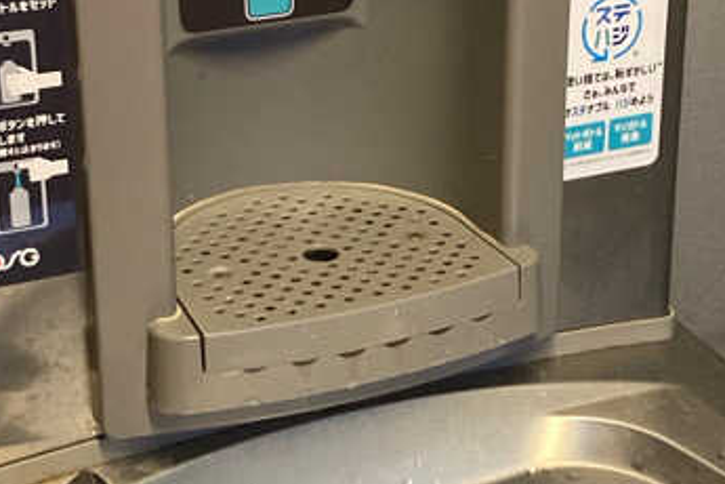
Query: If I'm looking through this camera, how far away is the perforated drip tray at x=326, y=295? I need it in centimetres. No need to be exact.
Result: ~123 cm
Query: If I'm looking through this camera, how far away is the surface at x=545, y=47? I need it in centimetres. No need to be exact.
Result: ~128 cm
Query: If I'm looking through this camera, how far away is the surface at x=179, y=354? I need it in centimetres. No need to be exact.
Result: ~120 cm
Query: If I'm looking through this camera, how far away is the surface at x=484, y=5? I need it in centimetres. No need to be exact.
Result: ~128 cm
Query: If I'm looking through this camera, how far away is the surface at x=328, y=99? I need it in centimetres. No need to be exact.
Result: ~131 cm
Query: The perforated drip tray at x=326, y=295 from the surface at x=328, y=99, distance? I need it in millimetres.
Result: ~122 mm
